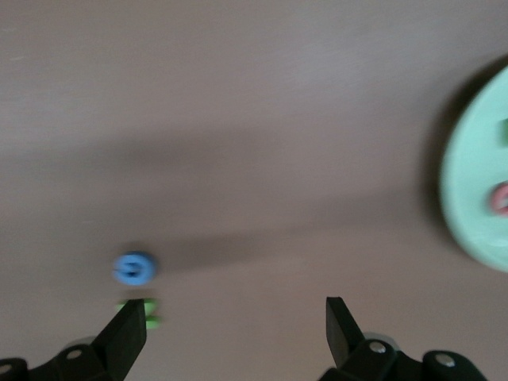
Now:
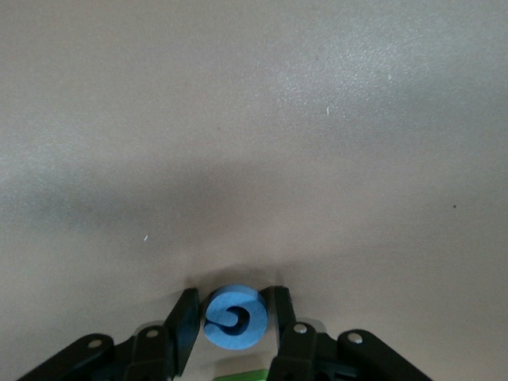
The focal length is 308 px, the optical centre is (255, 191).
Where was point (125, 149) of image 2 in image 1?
[75, 175]
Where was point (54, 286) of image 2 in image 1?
[35, 242]
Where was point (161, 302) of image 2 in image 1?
[93, 256]
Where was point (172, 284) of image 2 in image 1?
[99, 247]
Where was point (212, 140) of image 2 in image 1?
[122, 174]
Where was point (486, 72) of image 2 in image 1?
[274, 153]
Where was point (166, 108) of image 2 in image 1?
[97, 156]
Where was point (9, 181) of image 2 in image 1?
[13, 185]
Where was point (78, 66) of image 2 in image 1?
[51, 130]
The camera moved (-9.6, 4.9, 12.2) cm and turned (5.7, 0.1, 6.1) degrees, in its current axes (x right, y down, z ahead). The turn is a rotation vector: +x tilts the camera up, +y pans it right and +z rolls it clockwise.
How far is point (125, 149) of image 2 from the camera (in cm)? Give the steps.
Match in image 1: (75, 175)
Lens distortion: small
Corrected for the turn = (75, 175) rotated by (-5.7, -0.1, -6.1) degrees = (75, 225)
Shift in y = 225 − 149 = 76 px
Pixels from centre = 225 − 191 = 34 px
Depth = (focal length × move down − pixels from centre × move ahead) ÷ shift = (308 × 4.9 − 34 × 12.2) ÷ 76 = (1509.2 − 414.8) ÷ 76 = 1094.4 ÷ 76 = 14.4 cm
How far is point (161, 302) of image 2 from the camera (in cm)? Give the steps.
Match in image 1: (93, 256)
Lens distortion: small
Corrected for the turn = (93, 256) rotated by (-5.7, -0.1, -6.1) degrees = (97, 306)
Shift in x = 97 − 161 = -64 px
Pixels from centre = 97 − 255 = -158 px
Depth = (focal length × move right − pixels from centre × move ahead) ÷ shift = (308 × (-9.6) − (-158) × 12.2) ÷ (-64) = (-2956.8 − (-1927.6)) ÷ (-64) = -1029.2 ÷ (-64) = 16.1 cm
